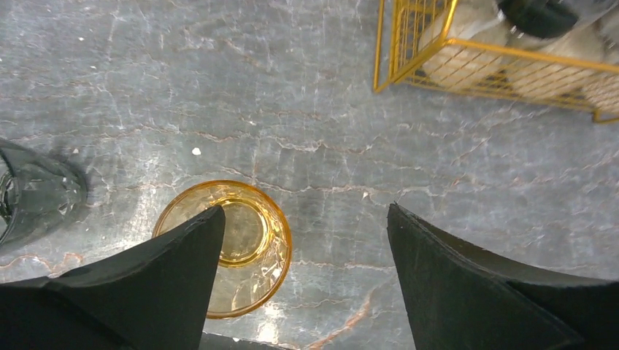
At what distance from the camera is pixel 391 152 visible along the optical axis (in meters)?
0.30

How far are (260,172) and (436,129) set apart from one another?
0.579 feet

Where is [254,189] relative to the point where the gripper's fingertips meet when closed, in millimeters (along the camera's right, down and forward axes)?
(-31, -9, 43)

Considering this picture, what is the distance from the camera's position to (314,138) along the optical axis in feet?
0.96

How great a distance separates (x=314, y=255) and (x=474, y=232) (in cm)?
16.2

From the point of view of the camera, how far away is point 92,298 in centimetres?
5.9

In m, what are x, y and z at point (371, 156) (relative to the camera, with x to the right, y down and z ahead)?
(0.061, -0.018, 0.300)

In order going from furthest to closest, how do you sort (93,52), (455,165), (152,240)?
(455,165) → (93,52) → (152,240)

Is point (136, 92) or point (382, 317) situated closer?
point (136, 92)

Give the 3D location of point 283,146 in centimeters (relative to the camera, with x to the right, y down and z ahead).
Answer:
(-2.2, -2.7, 28.9)

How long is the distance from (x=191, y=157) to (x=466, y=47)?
0.23 metres

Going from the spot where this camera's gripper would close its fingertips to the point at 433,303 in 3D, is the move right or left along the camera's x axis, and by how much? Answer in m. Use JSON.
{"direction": "right", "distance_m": 0.039}

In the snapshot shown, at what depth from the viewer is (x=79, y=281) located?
0.06 meters

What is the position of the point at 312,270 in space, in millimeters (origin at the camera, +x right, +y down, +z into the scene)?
(4, 86, 287)

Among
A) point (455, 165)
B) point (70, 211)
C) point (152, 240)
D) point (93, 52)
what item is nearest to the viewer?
point (152, 240)

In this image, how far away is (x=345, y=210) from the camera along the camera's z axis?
294 mm

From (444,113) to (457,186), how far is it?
74 mm

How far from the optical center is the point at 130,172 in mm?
269

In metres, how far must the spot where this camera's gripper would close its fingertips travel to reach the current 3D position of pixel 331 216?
0.15

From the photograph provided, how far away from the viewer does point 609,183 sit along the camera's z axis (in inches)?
13.29

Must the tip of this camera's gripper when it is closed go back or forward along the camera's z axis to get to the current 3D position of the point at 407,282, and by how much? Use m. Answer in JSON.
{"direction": "back", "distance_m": 0.031}

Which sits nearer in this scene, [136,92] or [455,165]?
[136,92]

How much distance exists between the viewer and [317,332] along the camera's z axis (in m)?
0.28

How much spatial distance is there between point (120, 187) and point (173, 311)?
21.4 cm

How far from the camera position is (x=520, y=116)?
0.33 meters

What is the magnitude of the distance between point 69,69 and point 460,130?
0.36m

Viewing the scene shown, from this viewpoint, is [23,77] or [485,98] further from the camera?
[485,98]
